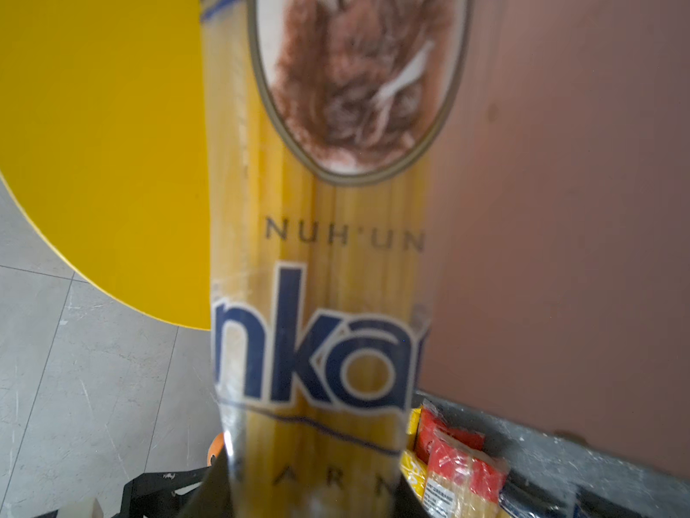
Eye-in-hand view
Query: camera-to-point at <83, 419> minus camera-to-point at <110, 188>?
Result: 461 mm.
Query: Does the camera see the point at <462, 495> from a shorter distance than the point at <133, 208>?
Result: Nope.
Query: How far off is the point at <90, 269> from whoever took this picture?
Result: 95 mm.
Query: The point at <199, 465> and the point at <95, 163>: which one is nearer to the camera?
Result: The point at <95, 163>.
